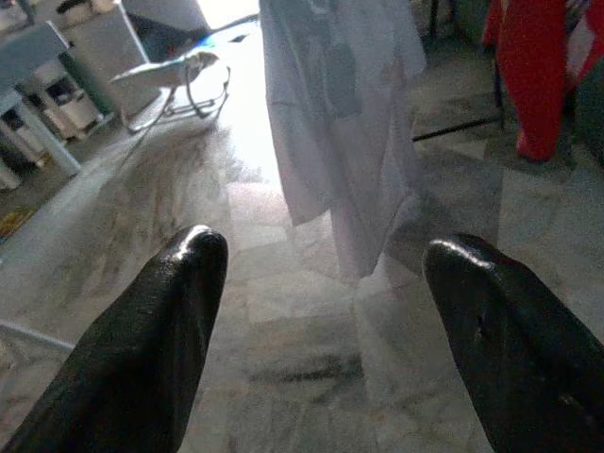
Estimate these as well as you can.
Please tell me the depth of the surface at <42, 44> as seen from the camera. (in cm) About 54.0 cm.
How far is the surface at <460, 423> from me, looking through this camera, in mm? About 714 mm.
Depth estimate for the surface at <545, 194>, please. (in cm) About 100.4 cm.
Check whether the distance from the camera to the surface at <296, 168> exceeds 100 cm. No.
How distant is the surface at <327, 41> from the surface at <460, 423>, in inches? About 28.5 in.
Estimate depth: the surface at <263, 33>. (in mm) About 557 mm.
